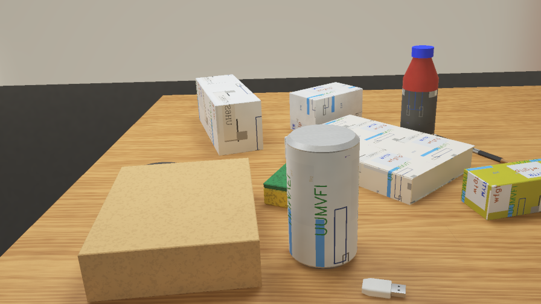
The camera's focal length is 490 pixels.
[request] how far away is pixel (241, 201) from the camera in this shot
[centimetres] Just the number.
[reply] 48.5
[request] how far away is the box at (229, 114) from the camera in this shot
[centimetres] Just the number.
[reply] 71.7
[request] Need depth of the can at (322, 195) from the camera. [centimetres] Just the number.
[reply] 42.4
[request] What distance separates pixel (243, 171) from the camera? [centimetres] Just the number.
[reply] 55.5
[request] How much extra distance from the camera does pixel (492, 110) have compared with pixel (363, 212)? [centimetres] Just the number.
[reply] 33.6
